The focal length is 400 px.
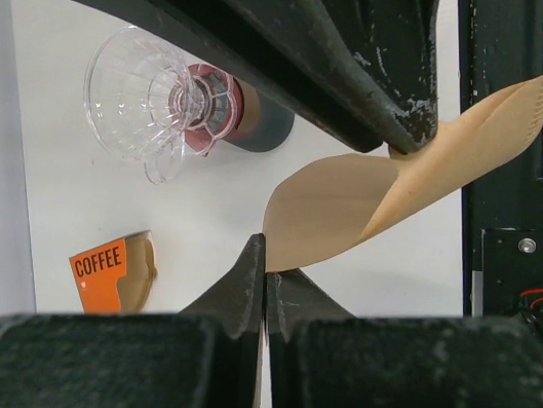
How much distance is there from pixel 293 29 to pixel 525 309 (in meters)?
0.383

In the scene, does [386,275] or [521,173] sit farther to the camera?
[386,275]

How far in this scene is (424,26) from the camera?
88 millimetres

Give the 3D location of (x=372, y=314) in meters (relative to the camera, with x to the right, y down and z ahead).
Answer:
(0.113, 0.124, 0.453)

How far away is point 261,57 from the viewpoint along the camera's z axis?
0.082 meters

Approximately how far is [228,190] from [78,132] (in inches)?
11.66

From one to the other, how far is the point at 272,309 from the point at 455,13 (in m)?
0.410

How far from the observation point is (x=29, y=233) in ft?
2.393

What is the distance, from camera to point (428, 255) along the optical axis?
1.379 feet

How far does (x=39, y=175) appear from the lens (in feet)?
2.272

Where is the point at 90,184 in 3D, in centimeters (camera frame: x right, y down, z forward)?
(-28.8, -3.1, 63.5)

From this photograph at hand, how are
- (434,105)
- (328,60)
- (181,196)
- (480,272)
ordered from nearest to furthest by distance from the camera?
(328,60)
(434,105)
(480,272)
(181,196)

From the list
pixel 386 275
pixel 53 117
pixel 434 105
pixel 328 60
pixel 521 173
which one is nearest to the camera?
pixel 328 60

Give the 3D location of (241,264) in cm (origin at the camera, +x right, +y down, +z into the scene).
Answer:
(-0.8, 1.6, 11.0)

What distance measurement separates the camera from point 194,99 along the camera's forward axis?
308 millimetres

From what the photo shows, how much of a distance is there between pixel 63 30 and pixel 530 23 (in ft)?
2.108

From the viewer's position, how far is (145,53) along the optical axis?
0.327 m

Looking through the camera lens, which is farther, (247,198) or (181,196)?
(181,196)

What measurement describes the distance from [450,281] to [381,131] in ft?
1.213

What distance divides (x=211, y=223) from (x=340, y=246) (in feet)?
1.435

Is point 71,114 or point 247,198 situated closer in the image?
point 247,198

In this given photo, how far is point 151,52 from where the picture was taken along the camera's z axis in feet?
1.067

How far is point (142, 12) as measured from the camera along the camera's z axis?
0.254 feet
